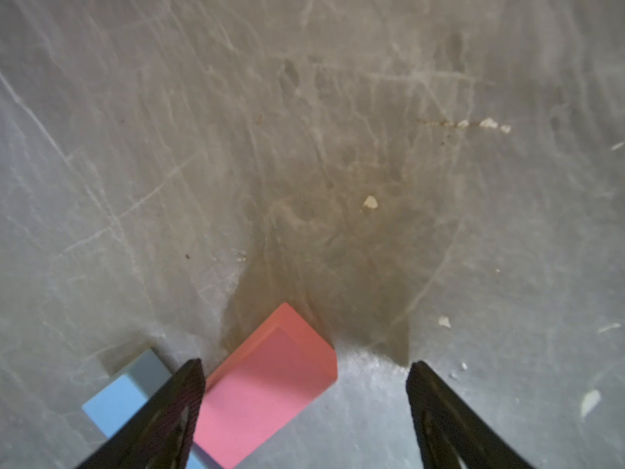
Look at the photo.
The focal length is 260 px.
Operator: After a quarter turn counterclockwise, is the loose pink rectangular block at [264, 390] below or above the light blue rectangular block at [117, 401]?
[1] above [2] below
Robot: 1
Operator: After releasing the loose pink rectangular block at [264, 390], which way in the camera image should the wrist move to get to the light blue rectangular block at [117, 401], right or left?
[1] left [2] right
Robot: 1
